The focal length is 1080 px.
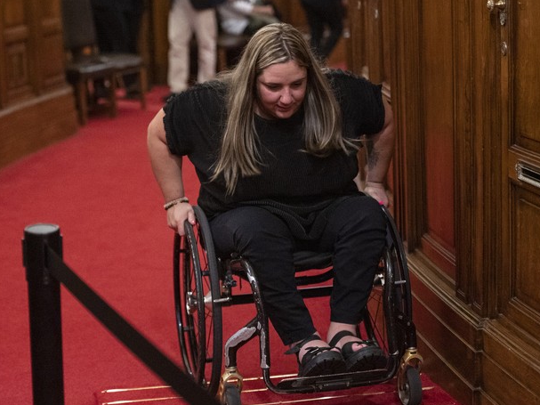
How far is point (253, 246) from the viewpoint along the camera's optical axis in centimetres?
287

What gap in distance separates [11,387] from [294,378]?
3.48 ft

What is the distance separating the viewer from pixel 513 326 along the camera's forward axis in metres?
2.91

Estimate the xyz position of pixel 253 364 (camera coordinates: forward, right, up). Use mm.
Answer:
(3538, -55, -528)

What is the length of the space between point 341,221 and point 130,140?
4476mm

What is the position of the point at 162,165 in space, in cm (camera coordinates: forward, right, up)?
(315, -31, 11)

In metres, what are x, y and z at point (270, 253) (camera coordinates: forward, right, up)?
(2.87, 0.00, -0.13)

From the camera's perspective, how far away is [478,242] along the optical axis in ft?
9.87

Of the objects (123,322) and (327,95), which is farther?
(327,95)

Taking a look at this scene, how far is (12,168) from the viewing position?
21.2 feet

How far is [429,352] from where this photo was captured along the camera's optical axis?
3391 mm

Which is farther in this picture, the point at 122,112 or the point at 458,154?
the point at 122,112

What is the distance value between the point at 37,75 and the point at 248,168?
428 cm

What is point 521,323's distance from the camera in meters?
2.88

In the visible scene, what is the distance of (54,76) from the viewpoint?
7242 millimetres

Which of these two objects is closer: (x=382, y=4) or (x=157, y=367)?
(x=157, y=367)

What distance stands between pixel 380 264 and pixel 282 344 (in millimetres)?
536

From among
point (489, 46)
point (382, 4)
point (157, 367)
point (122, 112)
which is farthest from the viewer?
point (122, 112)

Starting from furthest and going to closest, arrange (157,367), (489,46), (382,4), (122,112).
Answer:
(122,112), (382,4), (489,46), (157,367)

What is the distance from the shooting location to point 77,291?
83.3 inches

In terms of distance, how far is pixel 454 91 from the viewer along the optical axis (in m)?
3.12

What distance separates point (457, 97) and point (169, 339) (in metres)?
1.37

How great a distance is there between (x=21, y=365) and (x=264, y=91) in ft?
4.30
